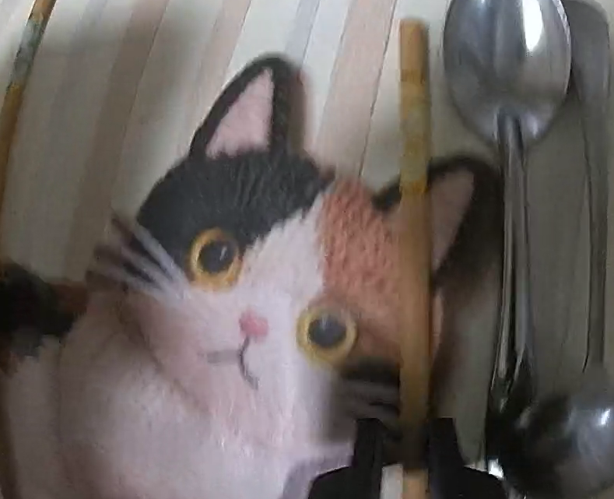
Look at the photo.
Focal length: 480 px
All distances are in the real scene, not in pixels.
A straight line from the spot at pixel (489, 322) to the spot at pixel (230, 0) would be 13 cm long.
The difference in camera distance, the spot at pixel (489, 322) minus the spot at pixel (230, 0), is -3 cm.
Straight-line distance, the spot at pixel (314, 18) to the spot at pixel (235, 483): 14 cm.
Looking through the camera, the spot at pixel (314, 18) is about 14 cm away.
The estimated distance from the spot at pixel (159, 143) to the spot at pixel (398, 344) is 10 cm.
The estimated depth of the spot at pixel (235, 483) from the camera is 13 cm.
